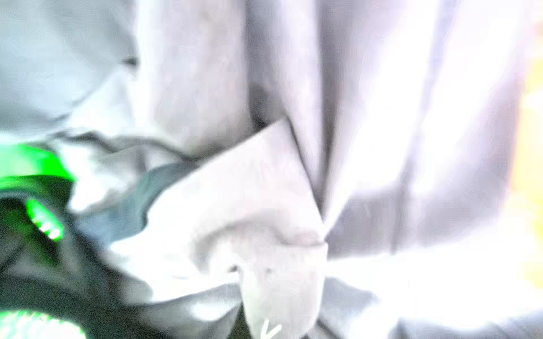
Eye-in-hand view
Q: From the camera's point of view, is the spot at pixel (284, 307) more than 4 centimeters away? Return a boolean.
A: True
Q: Please give distance of the spot at pixel (284, 307) from the spot at pixel (288, 287).
A: Approximately 1.7 centimeters
Q: What's the range from the camera to the spot at pixel (299, 323)?
A: Approximately 8.0 centimeters
